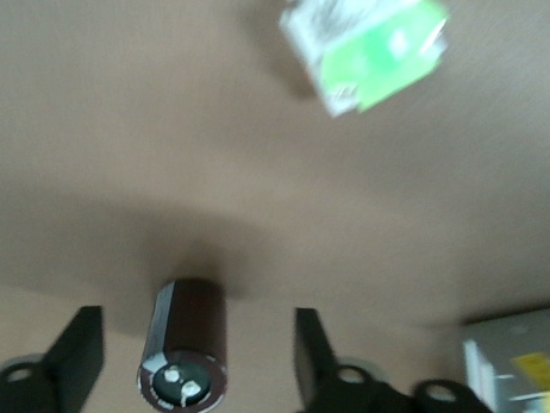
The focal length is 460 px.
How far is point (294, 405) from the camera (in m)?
0.206
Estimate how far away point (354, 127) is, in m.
0.164
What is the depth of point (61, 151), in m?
0.167
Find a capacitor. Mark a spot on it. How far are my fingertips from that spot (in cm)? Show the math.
Where the fingertips would meet: pixel (197, 344), depth ≈ 16.4 cm
Capacitor: pixel (181, 373), depth ≈ 14.8 cm
Forward = object depth − fingertip depth = 14.8 − 16.4 = -1.6 cm
Right of the fingertips ≈ -0.4 cm
Down from the fingertips ≈ 0.3 cm
Distance = √(forward² + right² + down²) = √((-1.6)² + (-0.4)² + 0.3²) = 1.7 cm
